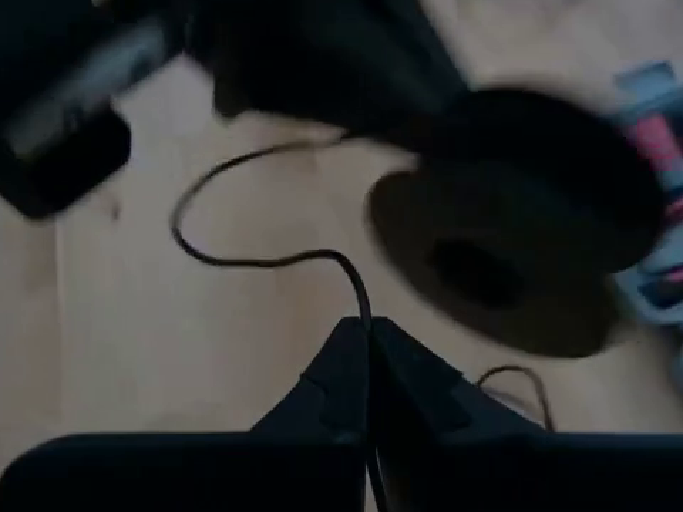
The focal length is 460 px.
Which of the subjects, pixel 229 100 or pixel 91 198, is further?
pixel 91 198

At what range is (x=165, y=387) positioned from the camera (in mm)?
241

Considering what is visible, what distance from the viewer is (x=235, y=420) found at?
0.23m

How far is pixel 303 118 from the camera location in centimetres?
13.8

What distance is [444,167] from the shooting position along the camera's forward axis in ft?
0.41

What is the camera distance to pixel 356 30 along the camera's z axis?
0.371 feet

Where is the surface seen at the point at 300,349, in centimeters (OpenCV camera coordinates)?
(-2.2, 5.1, 25.1)

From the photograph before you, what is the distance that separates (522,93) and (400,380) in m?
0.08

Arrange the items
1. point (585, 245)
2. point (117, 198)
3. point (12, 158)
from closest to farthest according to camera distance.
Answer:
point (12, 158) → point (585, 245) → point (117, 198)

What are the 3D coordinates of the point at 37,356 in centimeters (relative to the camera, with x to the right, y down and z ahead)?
(-16.9, 5.6, 24.8)

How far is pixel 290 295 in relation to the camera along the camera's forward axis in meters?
0.26

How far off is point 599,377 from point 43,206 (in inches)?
10.17

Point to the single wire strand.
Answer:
(363, 309)

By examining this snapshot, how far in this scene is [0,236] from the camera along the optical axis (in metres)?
0.28

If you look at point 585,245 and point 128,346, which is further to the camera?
point 128,346

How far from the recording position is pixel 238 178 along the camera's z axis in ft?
0.98

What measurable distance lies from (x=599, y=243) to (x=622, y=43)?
31.9cm
